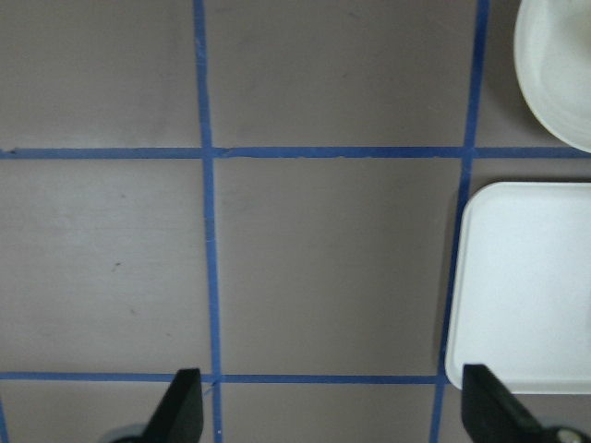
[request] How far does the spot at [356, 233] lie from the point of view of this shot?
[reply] 41.7 centimeters.
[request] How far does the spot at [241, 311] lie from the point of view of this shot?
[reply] 44.1 centimeters.
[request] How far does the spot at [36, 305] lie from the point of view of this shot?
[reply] 44.2 centimeters.
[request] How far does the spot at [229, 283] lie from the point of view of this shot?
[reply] 43.3 centimeters.
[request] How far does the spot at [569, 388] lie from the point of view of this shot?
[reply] 45.7 centimeters.
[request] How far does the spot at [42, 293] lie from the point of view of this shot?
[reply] 43.8 centimeters.
